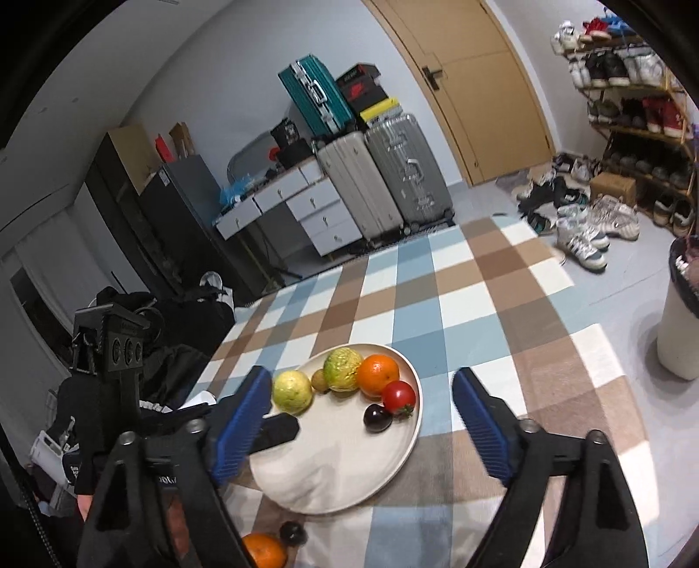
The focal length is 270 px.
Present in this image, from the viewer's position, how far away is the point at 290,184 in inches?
64.80

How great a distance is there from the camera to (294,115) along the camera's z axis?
173.3 cm

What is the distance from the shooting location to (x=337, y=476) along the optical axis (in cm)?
20.9

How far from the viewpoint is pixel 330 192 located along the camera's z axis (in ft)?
5.405

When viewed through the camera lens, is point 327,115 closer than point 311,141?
Yes

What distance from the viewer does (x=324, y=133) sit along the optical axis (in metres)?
1.461

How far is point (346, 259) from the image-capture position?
192.3 centimetres

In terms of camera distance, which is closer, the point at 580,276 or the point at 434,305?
the point at 434,305

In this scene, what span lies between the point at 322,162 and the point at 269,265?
3.952 feet

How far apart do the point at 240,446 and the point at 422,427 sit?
18.4 centimetres

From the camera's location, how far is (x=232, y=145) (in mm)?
1892

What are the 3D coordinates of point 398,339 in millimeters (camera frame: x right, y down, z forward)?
(44, 46, 328)

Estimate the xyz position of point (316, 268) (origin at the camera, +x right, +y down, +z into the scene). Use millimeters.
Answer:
(-357, -268, 2075)

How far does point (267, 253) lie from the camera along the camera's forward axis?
2.381 m

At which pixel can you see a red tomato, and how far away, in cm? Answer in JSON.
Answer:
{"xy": [399, 395], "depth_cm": 22.2}

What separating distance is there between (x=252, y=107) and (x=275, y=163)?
585mm

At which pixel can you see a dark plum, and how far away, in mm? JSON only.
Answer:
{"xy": [377, 417], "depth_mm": 222}

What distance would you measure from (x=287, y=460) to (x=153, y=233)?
9.172 feet

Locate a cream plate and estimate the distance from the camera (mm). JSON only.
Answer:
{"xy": [349, 471], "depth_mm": 209}

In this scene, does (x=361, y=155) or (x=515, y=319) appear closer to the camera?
(x=515, y=319)

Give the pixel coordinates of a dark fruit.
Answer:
(293,531)
